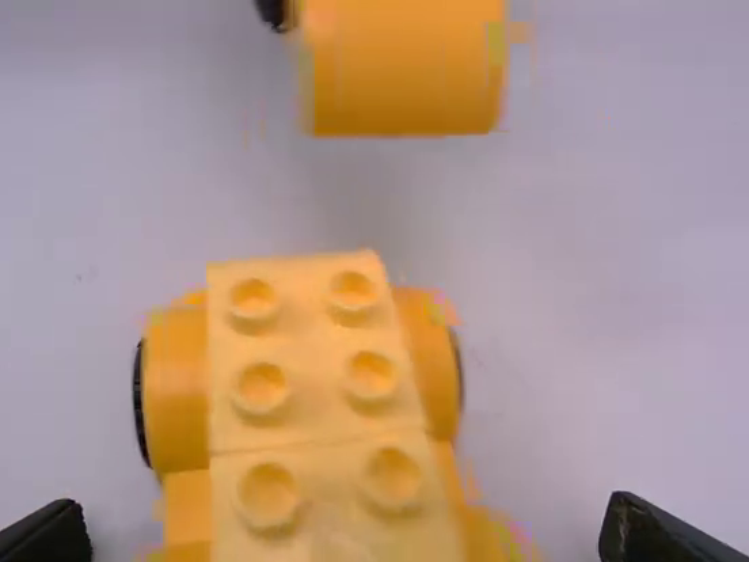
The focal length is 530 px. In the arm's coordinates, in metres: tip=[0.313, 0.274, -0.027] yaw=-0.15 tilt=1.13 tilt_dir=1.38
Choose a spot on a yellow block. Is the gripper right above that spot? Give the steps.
Yellow block: pixel (388, 67)
Where the gripper would land: (342, 527)
Offset right in the picture: about 0.004 m
Offset up in the picture: about 0.054 m
Picture right, in the arm's axes = (cos(yaw), sin(yaw)) = (cos(-0.15), sin(-0.15)) = (0.989, -0.149)
Picture up, in the arm's axes = (-sin(yaw), cos(yaw)) = (0.149, 0.989)
Move = offset right * picture right + offset up * picture up = 0.004 * (0.989, -0.149) + 0.054 * (0.149, 0.989) = (0.012, 0.053) m
New position = tip + move = (0.313, 0.274) + (0.012, 0.053) = (0.325, 0.327) m
Distance to move = sqrt(0.012^2 + 0.053^2) = 0.054 m
Lined up (within 0.02 m)? 0.054 >= 0.02, so no
